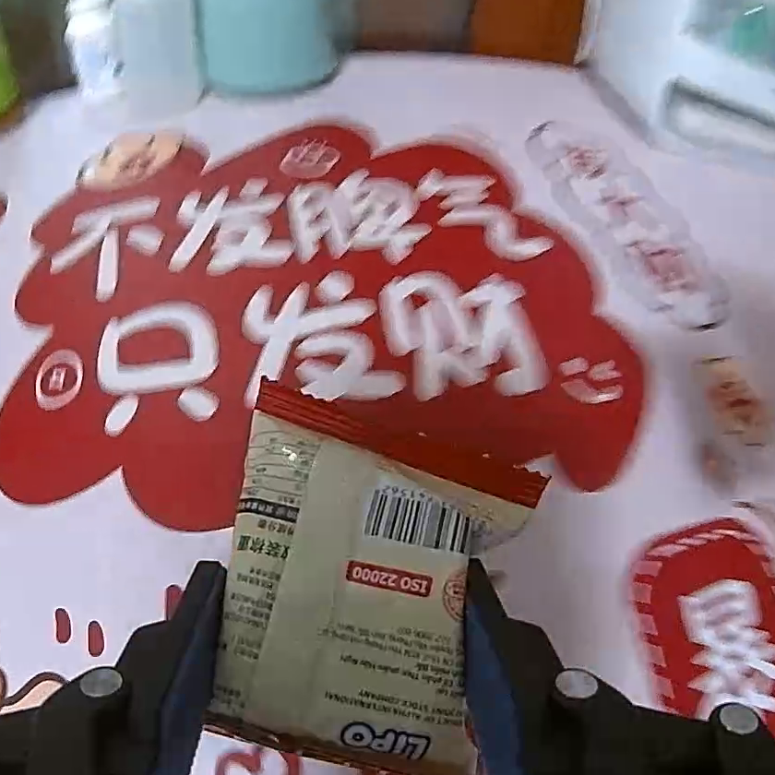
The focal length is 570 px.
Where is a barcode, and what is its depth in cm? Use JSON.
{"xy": [418, 520], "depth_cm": 11.1}
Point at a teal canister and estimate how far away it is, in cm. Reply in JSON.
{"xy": [265, 17], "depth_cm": 33.3}
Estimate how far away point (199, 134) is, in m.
0.363
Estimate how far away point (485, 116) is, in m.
0.387
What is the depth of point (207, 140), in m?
0.358
